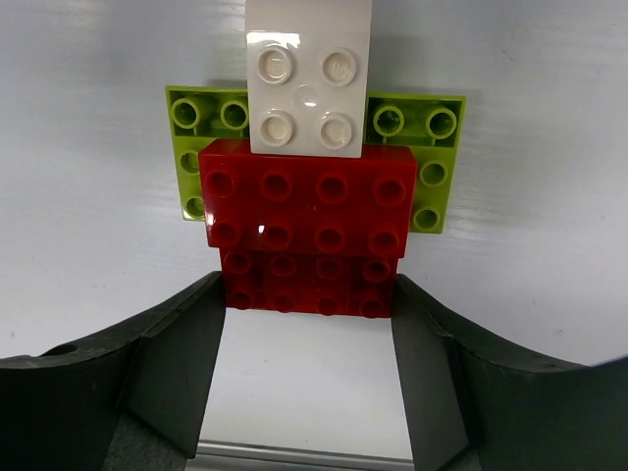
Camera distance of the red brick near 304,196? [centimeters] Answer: 11.4 centimeters
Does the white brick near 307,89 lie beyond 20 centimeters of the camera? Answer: No
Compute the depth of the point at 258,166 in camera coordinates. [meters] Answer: 0.111 meters
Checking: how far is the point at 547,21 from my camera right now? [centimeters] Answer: 13.4 centimeters
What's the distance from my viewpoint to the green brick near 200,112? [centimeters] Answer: 12.2 centimeters
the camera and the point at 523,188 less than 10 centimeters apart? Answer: No
